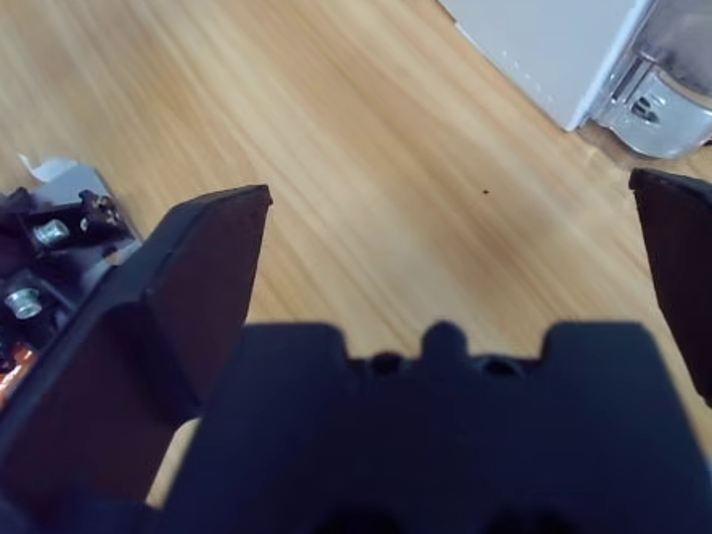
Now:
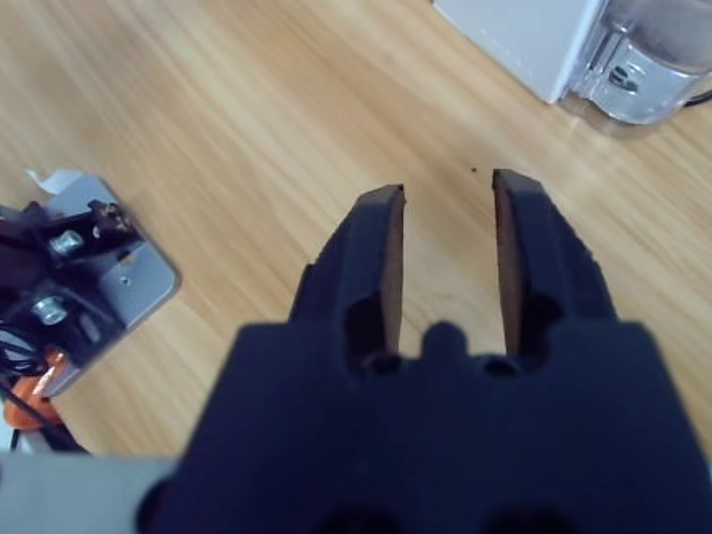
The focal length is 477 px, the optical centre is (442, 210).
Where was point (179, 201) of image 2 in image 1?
[175, 200]
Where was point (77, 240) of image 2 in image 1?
[63, 231]
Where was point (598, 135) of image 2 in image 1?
[615, 167]
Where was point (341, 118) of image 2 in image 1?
[352, 128]
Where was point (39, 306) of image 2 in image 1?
[13, 297]
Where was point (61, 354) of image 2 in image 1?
[30, 352]
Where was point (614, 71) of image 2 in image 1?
[638, 102]
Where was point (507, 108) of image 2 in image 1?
[523, 132]
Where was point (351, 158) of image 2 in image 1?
[359, 170]
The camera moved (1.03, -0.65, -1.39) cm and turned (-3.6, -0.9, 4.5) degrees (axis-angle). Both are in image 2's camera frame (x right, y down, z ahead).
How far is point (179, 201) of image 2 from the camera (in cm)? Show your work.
Match in image 1: (175, 200)
Lens distortion: small
Corrected for the turn = (175, 200) rotated by (3.6, 0.9, -4.5) degrees = (183, 191)
Disparity in y = 191 − 201 = -10 px
Pixels from centre = 191 − 210 = -19 px
Depth = (focal length × move down − pixels from centre × move ahead) ÷ disparity = (477 × (-0.65) − (-19) × (-1.39)) ÷ (-10) = (-310.05 − 26.41) ÷ (-10) = -336.46 ÷ (-10) = 33.6 cm
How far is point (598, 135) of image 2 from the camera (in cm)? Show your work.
Match in image 1: (615, 167)
Lens distortion: small
Corrected for the turn = (615, 167) rotated by (3.6, 0.9, -4.5) degrees = (620, 122)
Disparity in x = 620 − 598 = 22 px
Pixels from centre = 620 − 442 = 178 px
Depth = (focal length × move right − pixels from centre × move ahead) ÷ disparity = (477 × 1.03 − 178 × (-1.39)) ÷ 22 = (491.31 − (-247.42)) ÷ 22 = 738.73 ÷ 22 = 33.6 cm
